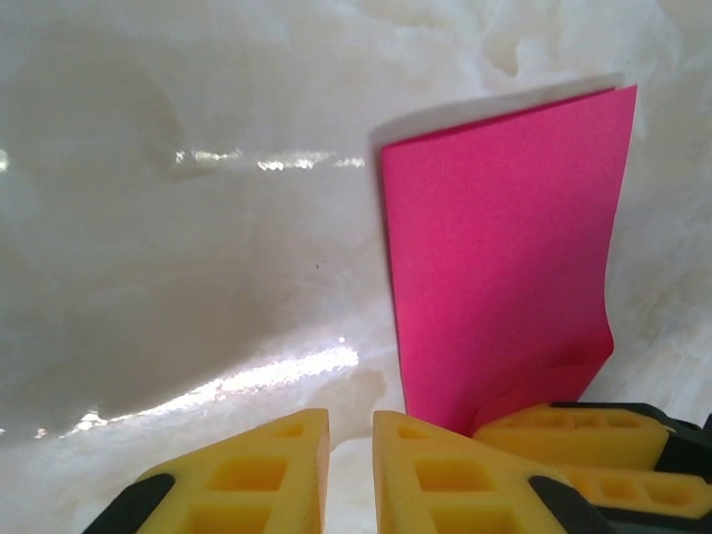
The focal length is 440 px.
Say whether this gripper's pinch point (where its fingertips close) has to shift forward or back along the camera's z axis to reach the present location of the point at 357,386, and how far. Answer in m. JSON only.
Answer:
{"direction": "forward", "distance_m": 0.032}

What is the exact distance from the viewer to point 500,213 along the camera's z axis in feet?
0.43

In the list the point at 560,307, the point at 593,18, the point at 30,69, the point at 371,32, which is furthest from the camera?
the point at 560,307

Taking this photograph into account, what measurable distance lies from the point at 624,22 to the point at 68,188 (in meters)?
0.16

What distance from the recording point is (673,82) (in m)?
0.15

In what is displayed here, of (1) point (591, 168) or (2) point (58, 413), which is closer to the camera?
(2) point (58, 413)

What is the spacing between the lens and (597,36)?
0.424 ft

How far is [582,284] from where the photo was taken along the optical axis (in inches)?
6.44

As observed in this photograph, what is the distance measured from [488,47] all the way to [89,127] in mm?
95

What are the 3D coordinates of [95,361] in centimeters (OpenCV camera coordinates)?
(-5.2, 1.9, 9.0)

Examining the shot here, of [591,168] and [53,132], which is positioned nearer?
[53,132]

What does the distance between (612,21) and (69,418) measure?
17.8 centimetres

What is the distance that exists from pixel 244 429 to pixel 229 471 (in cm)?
4.3

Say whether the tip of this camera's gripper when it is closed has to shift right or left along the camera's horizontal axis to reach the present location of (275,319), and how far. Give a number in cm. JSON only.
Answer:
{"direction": "left", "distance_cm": 1.9}

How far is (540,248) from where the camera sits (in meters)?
0.15

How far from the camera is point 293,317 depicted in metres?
0.11

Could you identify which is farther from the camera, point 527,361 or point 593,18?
point 527,361

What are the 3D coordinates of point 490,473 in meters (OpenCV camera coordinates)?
(0.021, 0.031, 0.066)

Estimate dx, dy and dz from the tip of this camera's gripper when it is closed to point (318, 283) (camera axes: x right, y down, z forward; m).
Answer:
(-0.008, -0.031, 0.016)

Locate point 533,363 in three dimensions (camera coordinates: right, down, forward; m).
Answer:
(0.069, 0.035, 0.163)

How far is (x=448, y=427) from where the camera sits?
0.15 metres

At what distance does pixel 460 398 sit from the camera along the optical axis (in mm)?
148

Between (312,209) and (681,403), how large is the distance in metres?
0.26

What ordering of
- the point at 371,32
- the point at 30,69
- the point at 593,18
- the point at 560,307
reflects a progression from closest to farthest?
1. the point at 30,69
2. the point at 371,32
3. the point at 593,18
4. the point at 560,307

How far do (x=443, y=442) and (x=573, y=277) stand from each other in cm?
11.1

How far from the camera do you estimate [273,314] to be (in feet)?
0.35

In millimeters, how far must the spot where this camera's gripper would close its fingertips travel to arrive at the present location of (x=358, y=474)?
52
